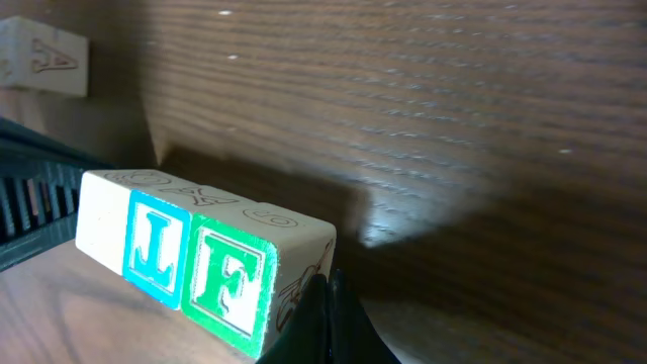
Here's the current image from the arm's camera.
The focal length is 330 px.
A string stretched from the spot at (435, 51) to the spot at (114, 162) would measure 0.152 meters.
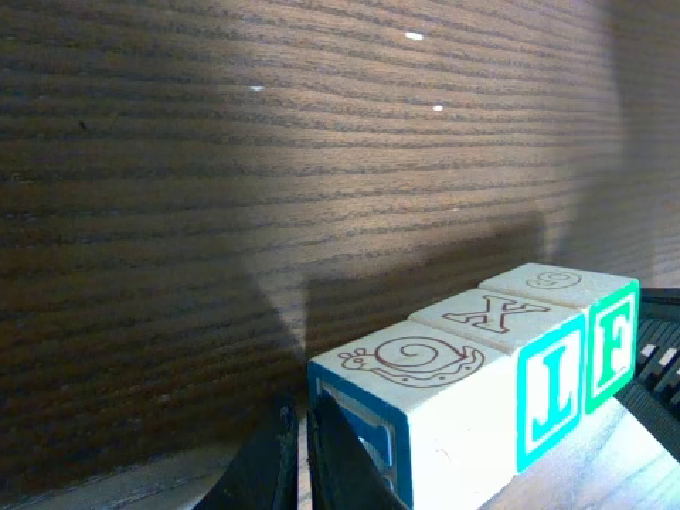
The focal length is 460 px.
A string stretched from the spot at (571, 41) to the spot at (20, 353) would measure 0.169 meters.
